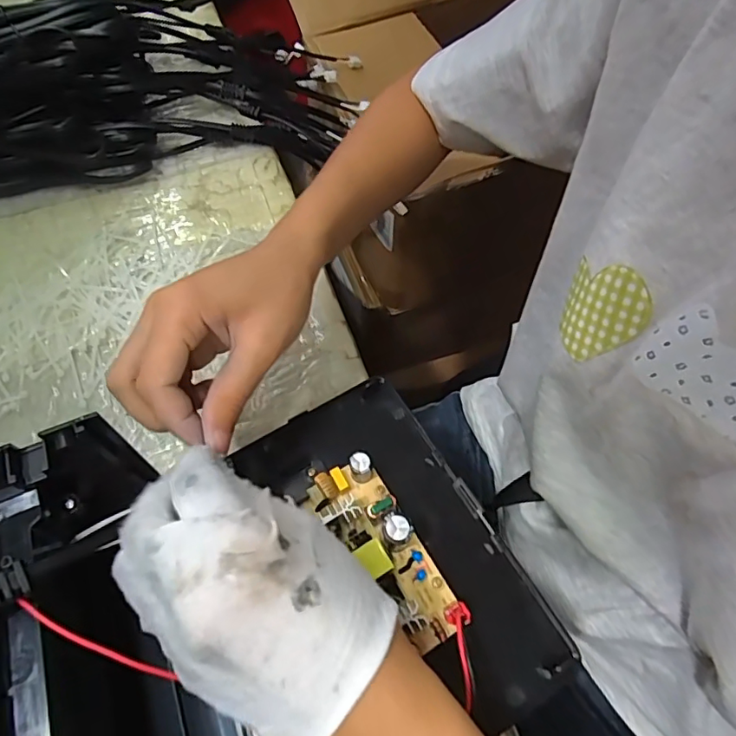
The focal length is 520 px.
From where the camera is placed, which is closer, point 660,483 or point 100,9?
point 660,483

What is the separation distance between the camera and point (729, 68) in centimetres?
20.5

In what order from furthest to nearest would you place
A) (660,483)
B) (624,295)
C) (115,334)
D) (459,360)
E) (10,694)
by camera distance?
(459,360)
(115,334)
(660,483)
(624,295)
(10,694)

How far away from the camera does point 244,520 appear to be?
0.626ft

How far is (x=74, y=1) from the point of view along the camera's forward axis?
40.4cm

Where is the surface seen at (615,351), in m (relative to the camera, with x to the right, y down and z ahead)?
(0.123, -0.010, 0.272)

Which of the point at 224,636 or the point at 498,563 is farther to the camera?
the point at 498,563

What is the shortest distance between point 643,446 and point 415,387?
2.278ft

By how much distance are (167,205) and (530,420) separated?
350 millimetres

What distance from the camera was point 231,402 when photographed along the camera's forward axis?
252 mm

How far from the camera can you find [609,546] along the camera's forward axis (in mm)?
336

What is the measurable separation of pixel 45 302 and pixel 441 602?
34.2 cm

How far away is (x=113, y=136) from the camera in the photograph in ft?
1.396

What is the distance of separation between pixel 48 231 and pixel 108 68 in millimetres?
150

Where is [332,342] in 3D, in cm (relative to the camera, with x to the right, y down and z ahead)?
(-2.7, -2.0, 37.8)

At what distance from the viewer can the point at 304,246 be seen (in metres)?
0.285

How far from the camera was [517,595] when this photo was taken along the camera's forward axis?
0.299 metres

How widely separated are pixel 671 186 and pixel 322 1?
2.233 ft

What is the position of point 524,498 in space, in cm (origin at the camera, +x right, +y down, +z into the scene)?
(11.6, 9.6, 41.5)

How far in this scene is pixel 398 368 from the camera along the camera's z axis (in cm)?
97.7

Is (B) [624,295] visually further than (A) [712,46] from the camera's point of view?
Yes

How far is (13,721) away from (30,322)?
26.9 cm

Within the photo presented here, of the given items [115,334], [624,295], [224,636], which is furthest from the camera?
[115,334]
